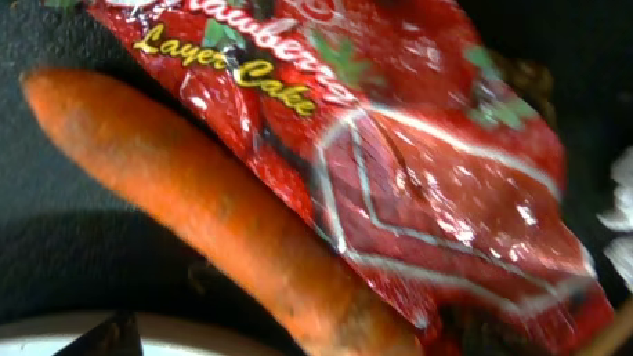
Query: What's the distance between the spot at pixel <339, 225> and the spot at pixel <546, 156>?
A) 0.043 m
B) 0.084 m
C) 0.163 m
D) 0.316 m
Result: A
Query: How far into the scene is the spot at pixel <339, 225>, counting from the camera?
A) 0.056 m
B) 0.099 m
C) 0.176 m
Result: B
Query: Find the depth of the spot at pixel <557, 22>.
A) 0.069 m
B) 0.030 m
C) 0.046 m
D) 0.106 m
Result: D
Query: Find the depth of the spot at pixel <546, 156>.
A) 0.086 m
B) 0.041 m
Result: A
Query: Distance of the spot at pixel <440, 226> from the lens?
A) 0.095 m
B) 0.063 m
Result: A
